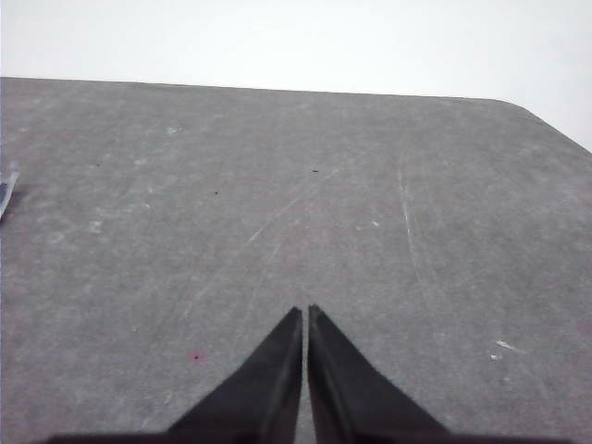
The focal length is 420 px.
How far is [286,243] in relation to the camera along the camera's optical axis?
1.129 feet

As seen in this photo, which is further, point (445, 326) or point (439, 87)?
point (439, 87)

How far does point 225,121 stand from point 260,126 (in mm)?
48

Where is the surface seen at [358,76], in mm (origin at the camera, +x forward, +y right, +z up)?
(696, 90, 240)

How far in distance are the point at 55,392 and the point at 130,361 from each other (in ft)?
0.128

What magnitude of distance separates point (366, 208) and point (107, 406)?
0.876 ft

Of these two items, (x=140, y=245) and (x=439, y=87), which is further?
(x=439, y=87)

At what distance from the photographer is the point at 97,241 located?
0.328 m

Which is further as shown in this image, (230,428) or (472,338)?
(472,338)

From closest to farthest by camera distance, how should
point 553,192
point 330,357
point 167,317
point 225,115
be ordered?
point 330,357
point 167,317
point 553,192
point 225,115

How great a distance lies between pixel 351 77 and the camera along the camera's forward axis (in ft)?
2.282

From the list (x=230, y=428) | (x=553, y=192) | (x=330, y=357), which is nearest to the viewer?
(x=230, y=428)

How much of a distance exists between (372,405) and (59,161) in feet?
1.493

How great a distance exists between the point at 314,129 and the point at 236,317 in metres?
0.350

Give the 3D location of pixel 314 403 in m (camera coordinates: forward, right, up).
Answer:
(0.100, 0.003, -0.044)

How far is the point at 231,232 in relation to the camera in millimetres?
352

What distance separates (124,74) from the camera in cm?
66.5

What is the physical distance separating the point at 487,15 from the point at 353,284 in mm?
567

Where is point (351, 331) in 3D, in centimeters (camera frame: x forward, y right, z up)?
(27.1, 3.1, -7.2)

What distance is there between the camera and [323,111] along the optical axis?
625 millimetres

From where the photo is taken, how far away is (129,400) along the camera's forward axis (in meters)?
0.221

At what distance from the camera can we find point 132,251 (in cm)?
32.3

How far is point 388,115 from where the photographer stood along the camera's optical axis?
0.630m
